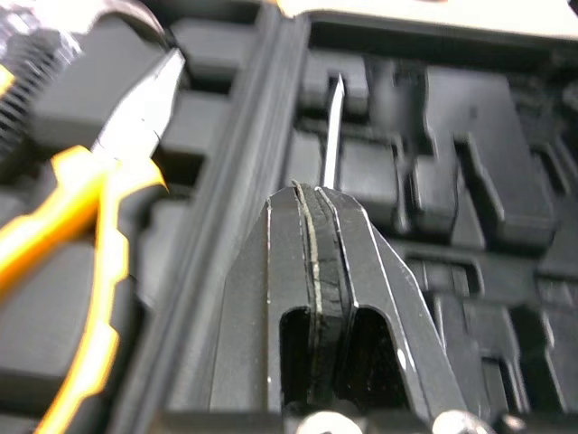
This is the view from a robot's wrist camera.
1. What's nearer the camera in this picture, the thin shaft near 333,126 or the spot at pixel 526,219? Answer in a sentence.
Comparing how far the thin shaft near 333,126 and the spot at pixel 526,219 are from the camera, the nearer is the spot at pixel 526,219.
2. Estimate the camera's range to the spot at pixel 55,421. A rough figure will do. Answer in a sentence.
The distance from the camera to the spot at pixel 55,421 comes out to 8 cm.
3. What's the z-distance of the spot at pixel 340,45 from the camera? A rough figure will do. Answer in a sentence.
From the viewpoint of this photo, the spot at pixel 340,45 is 19 cm away.
4. Quick one: depth of the spot at pixel 524,102? A rough figure will do. Answer in a sentence.
In camera coordinates, the spot at pixel 524,102 has a depth of 17 cm.
5. Give the depth of the spot at pixel 125,223 relative to the camera. A rough figure will do. Answer in a sentence.
The spot at pixel 125,223 lies at roughly 10 cm from the camera.
6. Which is more close to camera, the spot at pixel 382,96 or the spot at pixel 227,131? Answer in a sentence.
Of the spot at pixel 382,96 and the spot at pixel 227,131, the camera is closer to the spot at pixel 227,131.
7. Estimate the real-world distance between the thin shaft near 333,126 and the spot at pixel 55,421. A rough figure will do. Answer in a sentence.
The segment joining the thin shaft near 333,126 and the spot at pixel 55,421 has a length of 13 cm.
